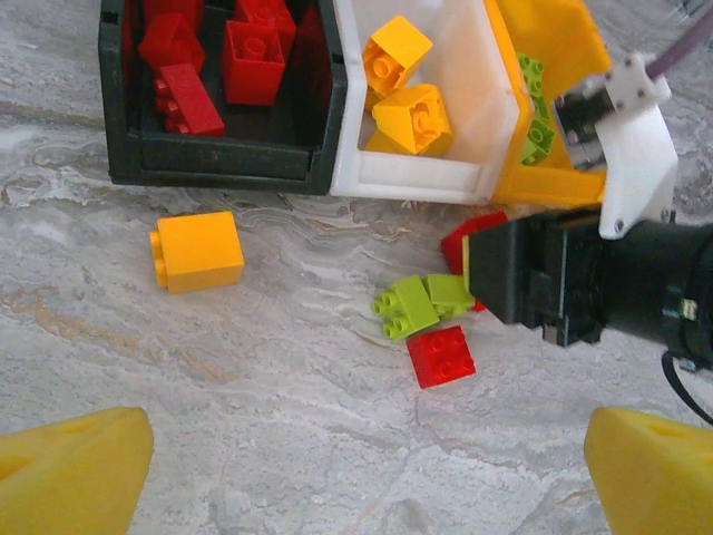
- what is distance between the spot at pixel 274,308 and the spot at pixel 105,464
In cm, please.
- 18.3 centimeters
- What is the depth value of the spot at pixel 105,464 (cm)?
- 7.9 centimeters
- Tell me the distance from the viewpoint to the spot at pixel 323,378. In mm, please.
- 256 millimeters
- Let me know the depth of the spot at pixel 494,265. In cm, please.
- 24.1 centimeters
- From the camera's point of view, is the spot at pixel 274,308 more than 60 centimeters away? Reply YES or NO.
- NO
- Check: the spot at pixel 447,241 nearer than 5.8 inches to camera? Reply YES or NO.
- NO
